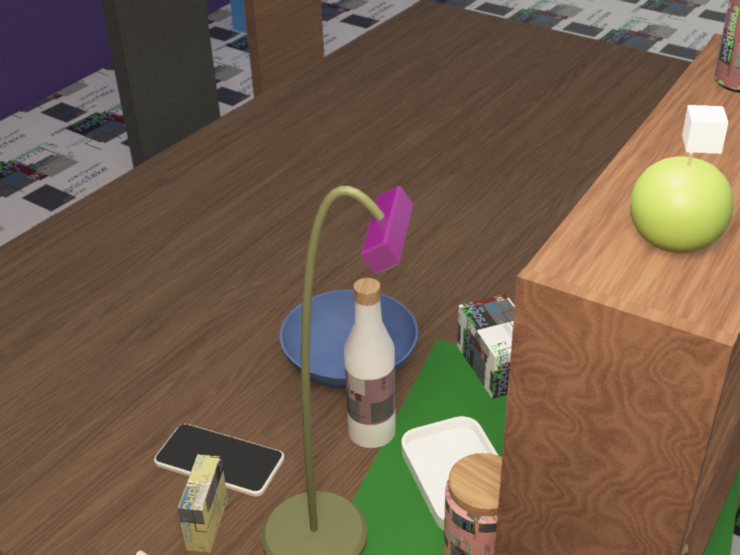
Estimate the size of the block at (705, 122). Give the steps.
Physical size ≈ 3.9 cm
Edges: (704, 151), (706, 106)
Apparent size = sqrt((706 - 704)^2 + (151 - 106)^2) = 45 px
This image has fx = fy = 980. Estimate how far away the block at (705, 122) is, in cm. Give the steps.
Depth = focal length * physical size / apparent size = 980 * 3.9 / 45 = 84.9 cm
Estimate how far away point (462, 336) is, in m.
1.333
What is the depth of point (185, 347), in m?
1.381
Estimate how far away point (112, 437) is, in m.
1.243
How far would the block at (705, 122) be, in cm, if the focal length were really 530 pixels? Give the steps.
Depth = focal length * physical size / apparent size = 530 * 3.9 / 45 = 45.9 cm
